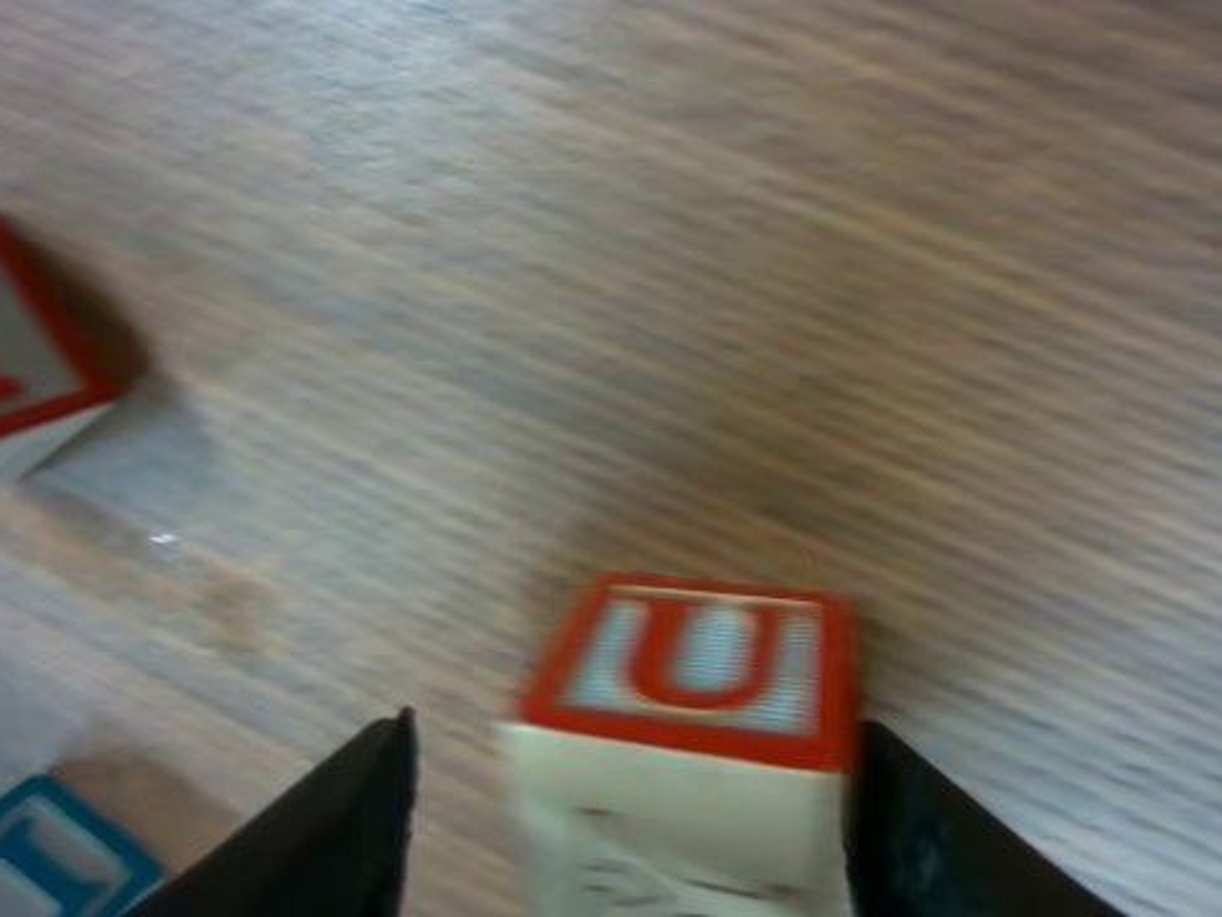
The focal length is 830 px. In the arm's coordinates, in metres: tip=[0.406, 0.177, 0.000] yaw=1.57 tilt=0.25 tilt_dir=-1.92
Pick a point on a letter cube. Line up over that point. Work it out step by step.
Letter cube: pixel (39, 862)
Where the gripper would land: (626, 759)
Gap right in the image ≈ -0.101 m
Gap up in the image ≈ -0.044 m
Image right, in the arm's axes = (cos(yaw), sin(yaw)) = (cos(1.57), sin(1.57)) = (0.001, 1.000)
Image up, in the arm's axes = (-sin(yaw), cos(yaw)) = (-1.000, 0.001)
Move = gap right * image right + gap up * image up = -0.101 * (0.001, 1.000) + (-0.044) * (-1.000, 0.001) = (0.044, -0.101) m
Target = tip + move = (0.406, 0.177) + (0.044, -0.101) = (0.450, 0.076) m
Distance to move = sqrt(0.044^2 + (-0.101)^2) = 0.110 m
Lined up to begin with (within 0.02 m)? 0.110 >= 0.02, so no
